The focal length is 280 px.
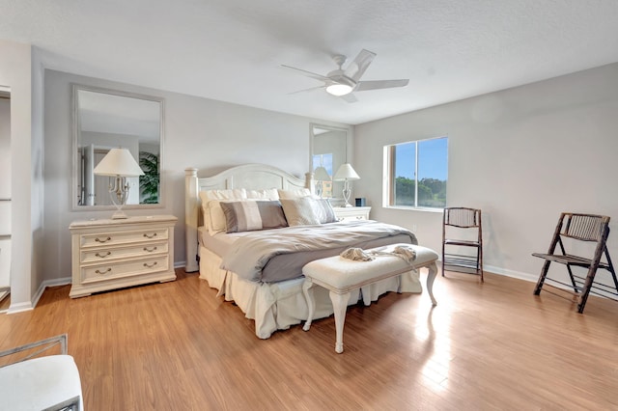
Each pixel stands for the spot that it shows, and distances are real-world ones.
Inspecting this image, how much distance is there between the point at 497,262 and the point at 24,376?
15.5 feet

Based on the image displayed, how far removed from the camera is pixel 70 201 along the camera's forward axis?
3.36 m

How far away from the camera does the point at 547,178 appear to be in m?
3.48

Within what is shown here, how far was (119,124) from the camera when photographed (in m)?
3.62

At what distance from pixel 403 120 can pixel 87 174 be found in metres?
4.85

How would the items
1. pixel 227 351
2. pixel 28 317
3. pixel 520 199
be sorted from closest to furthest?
pixel 227 351 → pixel 28 317 → pixel 520 199

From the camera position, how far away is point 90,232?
3029 mm

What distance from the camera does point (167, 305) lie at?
282 cm

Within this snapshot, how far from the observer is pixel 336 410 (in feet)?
4.92

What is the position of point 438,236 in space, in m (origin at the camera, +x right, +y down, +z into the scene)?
(2.13, 0.52, 4.60)

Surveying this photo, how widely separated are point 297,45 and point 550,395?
3193 mm

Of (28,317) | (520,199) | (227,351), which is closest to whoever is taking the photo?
(227,351)

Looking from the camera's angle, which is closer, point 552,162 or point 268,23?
point 268,23

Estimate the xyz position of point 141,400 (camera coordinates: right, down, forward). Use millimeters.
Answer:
(-934, 1090, 1563)

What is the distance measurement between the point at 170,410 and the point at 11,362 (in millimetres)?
1357

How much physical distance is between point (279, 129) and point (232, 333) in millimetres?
3594

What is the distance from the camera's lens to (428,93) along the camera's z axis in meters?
3.95

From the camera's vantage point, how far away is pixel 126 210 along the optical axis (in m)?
3.71

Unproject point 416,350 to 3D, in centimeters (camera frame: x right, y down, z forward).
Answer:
(79, 107, 206)

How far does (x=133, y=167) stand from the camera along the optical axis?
3271mm

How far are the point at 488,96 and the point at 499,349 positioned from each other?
3396mm

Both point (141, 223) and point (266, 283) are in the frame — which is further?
point (141, 223)
